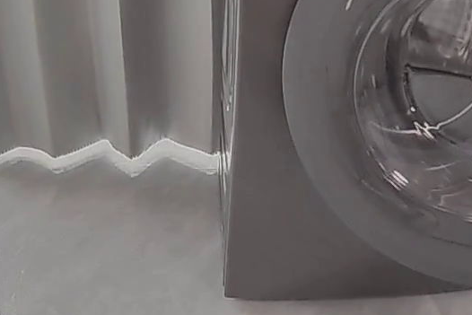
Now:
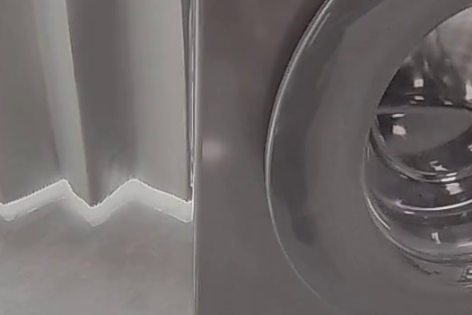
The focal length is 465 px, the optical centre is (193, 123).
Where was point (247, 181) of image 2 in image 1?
[270, 91]
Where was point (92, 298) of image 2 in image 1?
[136, 226]
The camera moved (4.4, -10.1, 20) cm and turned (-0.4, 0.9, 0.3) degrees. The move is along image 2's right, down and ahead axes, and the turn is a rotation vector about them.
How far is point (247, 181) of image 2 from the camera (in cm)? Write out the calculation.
In image 1: (270, 91)
Lens distortion: small
Without the rotation = (270, 91) rotated by (0.4, -0.9, -0.3) degrees = (262, 87)
Shift in y = 87 − 181 = -94 px
Pixels from centre = 87 − 123 = -36 px
Depth = (focal length × move down − pixels from centre × move ahead) ÷ shift = (465 × (-10.1) − (-36) × 20) ÷ (-94) = (-4696.5 − (-720)) ÷ (-94) = -3976.5 ÷ (-94) = 42.3 cm
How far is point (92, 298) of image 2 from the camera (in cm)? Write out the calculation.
In image 1: (136, 226)
Lens distortion: too large to triangulate
Depth ≈ 81.9 cm
